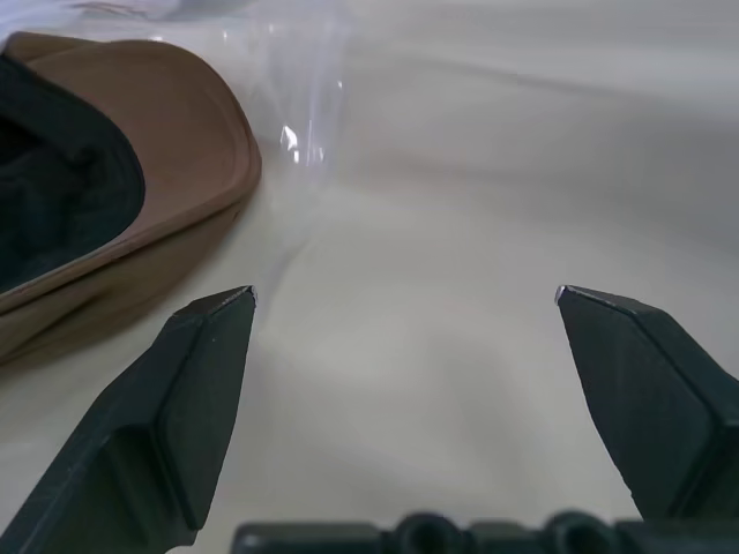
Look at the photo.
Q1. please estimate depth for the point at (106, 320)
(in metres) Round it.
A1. 0.16 m

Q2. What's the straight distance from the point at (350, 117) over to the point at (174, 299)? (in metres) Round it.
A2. 0.12 m

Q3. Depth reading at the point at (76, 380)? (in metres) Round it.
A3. 0.15 m

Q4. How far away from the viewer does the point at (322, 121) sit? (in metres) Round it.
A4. 0.22 m

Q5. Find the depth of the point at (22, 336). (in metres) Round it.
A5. 0.15 m

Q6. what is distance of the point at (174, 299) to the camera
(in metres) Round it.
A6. 0.16 m

